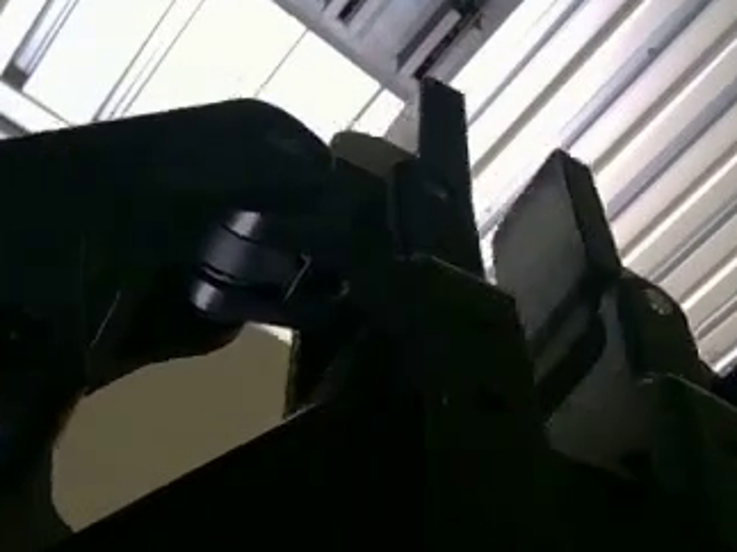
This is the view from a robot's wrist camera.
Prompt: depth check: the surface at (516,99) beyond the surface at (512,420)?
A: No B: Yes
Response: B

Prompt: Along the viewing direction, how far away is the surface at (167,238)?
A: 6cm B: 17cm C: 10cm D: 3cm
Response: C

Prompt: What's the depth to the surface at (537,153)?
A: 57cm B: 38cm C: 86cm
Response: B

